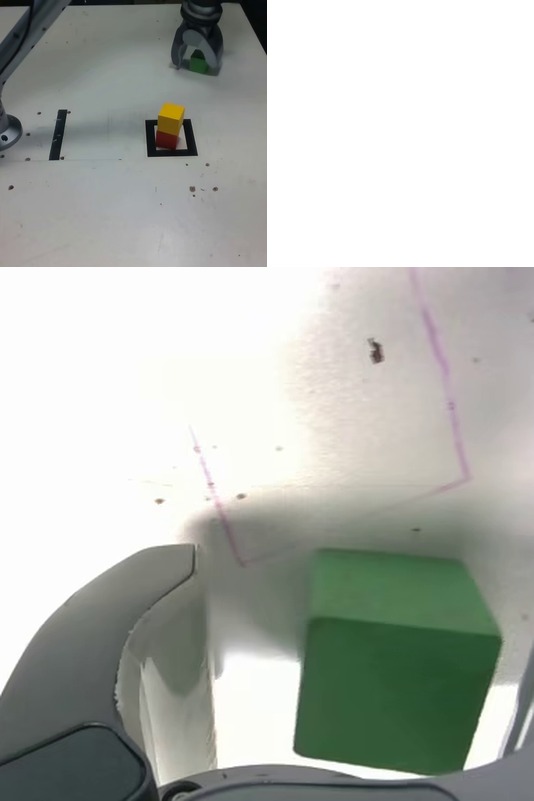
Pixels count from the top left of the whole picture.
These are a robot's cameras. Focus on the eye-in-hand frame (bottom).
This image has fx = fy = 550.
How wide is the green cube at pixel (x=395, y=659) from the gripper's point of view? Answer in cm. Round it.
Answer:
4
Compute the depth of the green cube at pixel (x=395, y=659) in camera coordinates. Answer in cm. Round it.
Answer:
12
